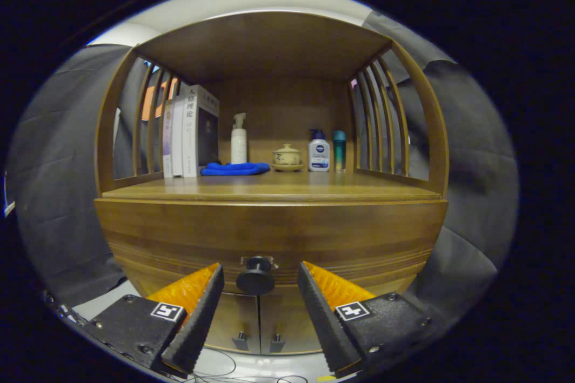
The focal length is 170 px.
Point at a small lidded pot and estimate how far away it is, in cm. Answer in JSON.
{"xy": [286, 157], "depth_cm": 42.2}
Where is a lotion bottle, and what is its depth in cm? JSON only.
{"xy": [319, 152], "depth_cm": 44.4}
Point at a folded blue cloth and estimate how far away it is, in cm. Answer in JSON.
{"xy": [234, 169], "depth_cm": 38.4}
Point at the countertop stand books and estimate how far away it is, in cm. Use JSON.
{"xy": [191, 133], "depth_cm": 35.0}
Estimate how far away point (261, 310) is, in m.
0.208
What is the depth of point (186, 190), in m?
0.206
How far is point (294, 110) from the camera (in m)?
0.452
